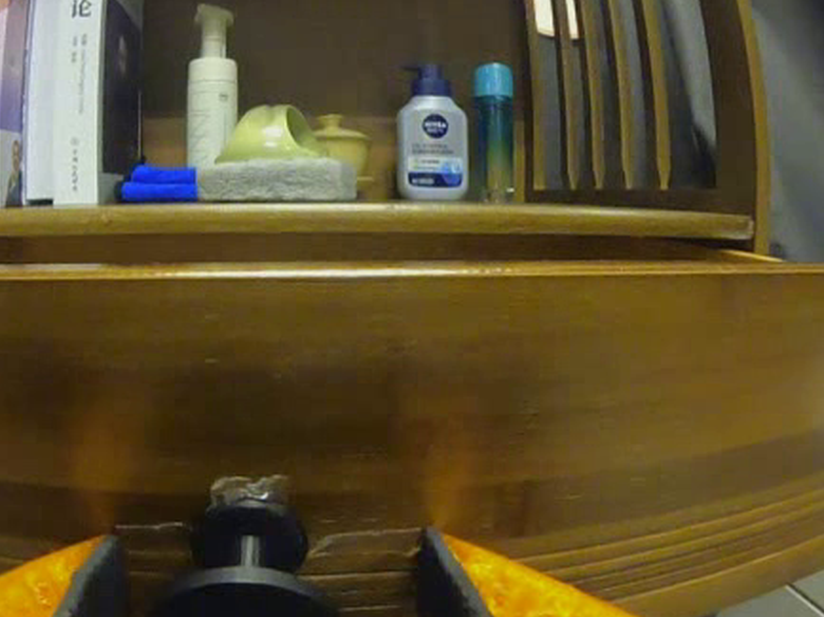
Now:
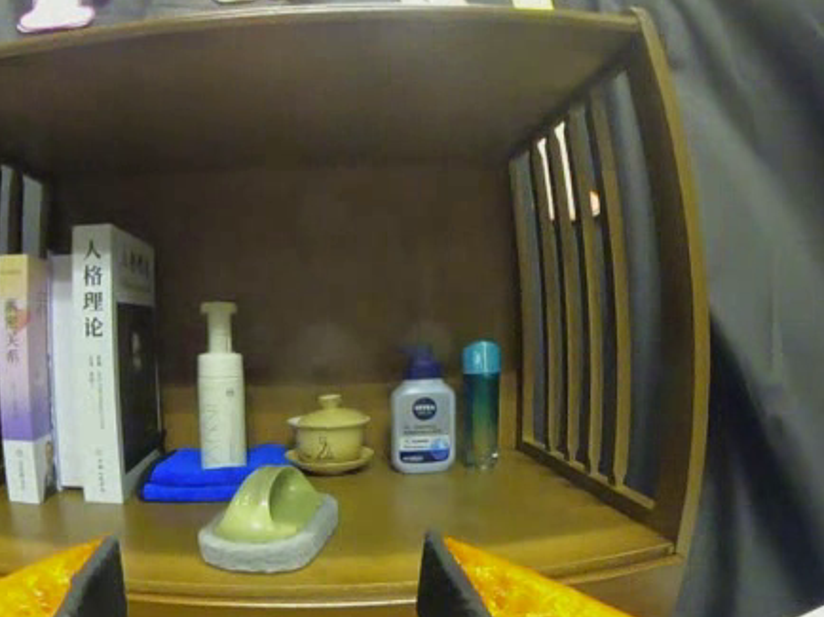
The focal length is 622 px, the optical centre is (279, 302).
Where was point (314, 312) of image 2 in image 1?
[312, 56]
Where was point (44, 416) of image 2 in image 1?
[15, 111]
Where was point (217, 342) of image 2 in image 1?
[211, 48]
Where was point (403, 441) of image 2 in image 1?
[411, 161]
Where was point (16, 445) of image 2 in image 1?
out of view
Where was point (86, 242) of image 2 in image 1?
out of view
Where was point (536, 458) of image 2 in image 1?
[552, 204]
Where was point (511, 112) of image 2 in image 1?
out of view
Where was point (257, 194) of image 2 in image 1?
out of view
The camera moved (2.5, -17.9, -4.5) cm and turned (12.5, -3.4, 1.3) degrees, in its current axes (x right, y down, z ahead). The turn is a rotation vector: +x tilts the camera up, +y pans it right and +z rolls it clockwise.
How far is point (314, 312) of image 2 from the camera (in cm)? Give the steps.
Match in image 1: (312, 56)
Lens distortion: too large to triangulate
Depth by eye ≈ 69.1 cm
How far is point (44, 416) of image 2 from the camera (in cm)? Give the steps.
Match in image 1: (15, 111)
Lens distortion: too large to triangulate
Depth by eye ≈ 51.2 cm
